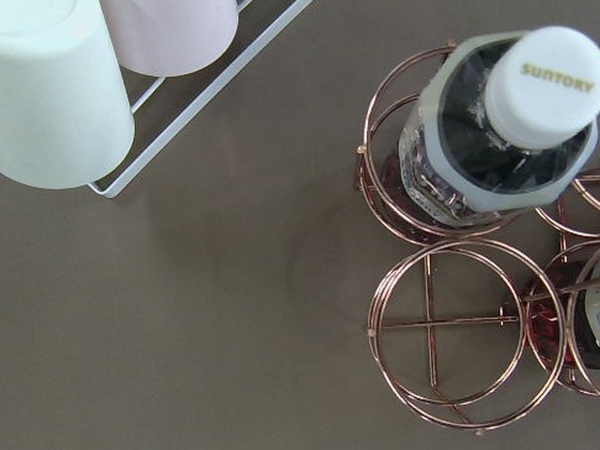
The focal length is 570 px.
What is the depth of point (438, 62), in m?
0.37
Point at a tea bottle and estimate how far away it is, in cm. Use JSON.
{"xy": [501, 124], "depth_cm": 15.8}
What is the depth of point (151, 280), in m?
0.37
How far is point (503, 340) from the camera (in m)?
0.37
